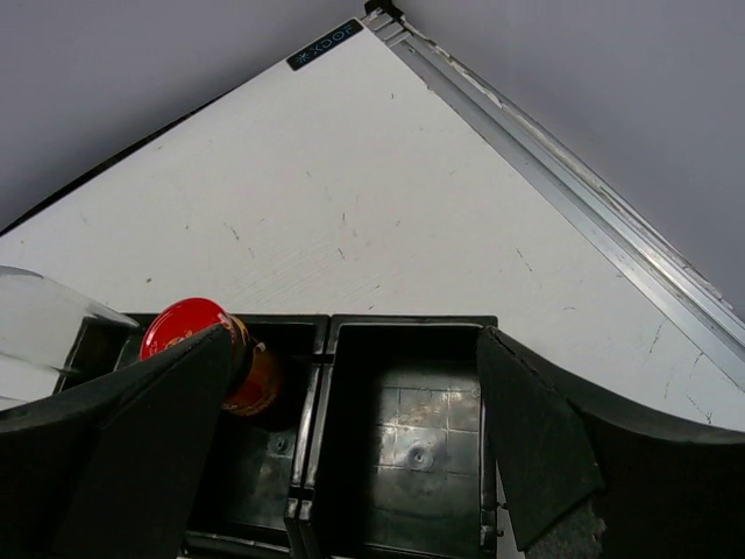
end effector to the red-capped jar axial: 7.5 centimetres
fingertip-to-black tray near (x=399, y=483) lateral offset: right 2.7 centimetres
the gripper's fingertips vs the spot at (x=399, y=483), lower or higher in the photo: higher
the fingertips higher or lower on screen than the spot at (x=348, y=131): lower
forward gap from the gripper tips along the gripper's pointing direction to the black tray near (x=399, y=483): 2.2 centimetres
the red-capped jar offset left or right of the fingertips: left 7.6 centimetres
